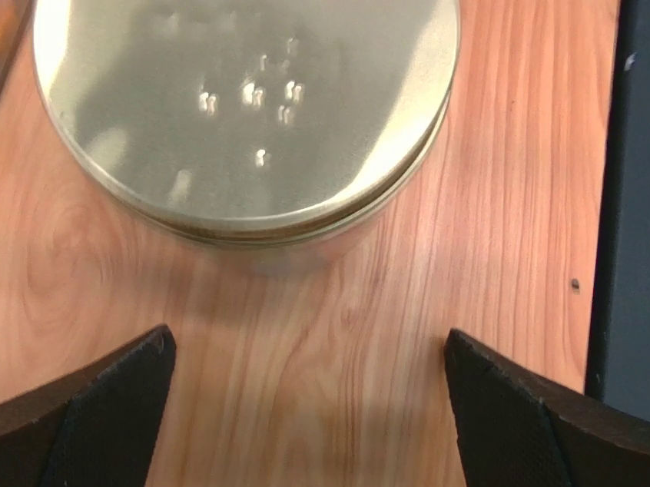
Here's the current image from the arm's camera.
**How far apart sideways are the gripper tips and the round gold lid near (243,110), and in what direction? A rough figure will do.**
Left 0.01 meters

